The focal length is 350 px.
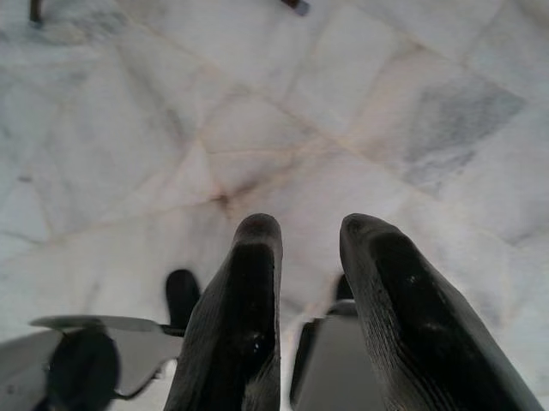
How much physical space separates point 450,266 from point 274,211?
0.34m

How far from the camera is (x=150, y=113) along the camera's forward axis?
2.461ft

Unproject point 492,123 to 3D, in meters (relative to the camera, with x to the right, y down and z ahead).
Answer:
(0.406, -0.150, 0.644)

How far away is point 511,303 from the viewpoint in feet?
2.01

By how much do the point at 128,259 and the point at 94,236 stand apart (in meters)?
0.09

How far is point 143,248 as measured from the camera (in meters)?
0.71

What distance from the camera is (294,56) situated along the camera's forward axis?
71.4cm

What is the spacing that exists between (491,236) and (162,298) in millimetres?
635

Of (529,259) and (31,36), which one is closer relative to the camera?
(529,259)

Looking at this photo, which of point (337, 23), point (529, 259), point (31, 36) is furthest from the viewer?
point (31, 36)

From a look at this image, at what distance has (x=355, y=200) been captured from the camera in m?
0.66

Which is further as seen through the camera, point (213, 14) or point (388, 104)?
point (213, 14)

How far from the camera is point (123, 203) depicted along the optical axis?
0.73 meters

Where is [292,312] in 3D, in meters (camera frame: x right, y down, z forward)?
(0.031, 0.206, 0.652)

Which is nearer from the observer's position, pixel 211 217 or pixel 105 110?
pixel 211 217

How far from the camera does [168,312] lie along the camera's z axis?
63.5cm

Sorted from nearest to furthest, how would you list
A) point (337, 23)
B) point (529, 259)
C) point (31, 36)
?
point (529, 259), point (337, 23), point (31, 36)

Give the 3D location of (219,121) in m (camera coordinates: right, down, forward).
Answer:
(-0.117, -0.171, 0.719)

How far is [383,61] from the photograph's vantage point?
68.7 centimetres

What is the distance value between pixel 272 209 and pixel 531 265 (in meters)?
0.48

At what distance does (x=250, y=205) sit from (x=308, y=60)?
322 mm

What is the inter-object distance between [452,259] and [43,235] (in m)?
0.84

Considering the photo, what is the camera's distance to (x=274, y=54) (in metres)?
0.72
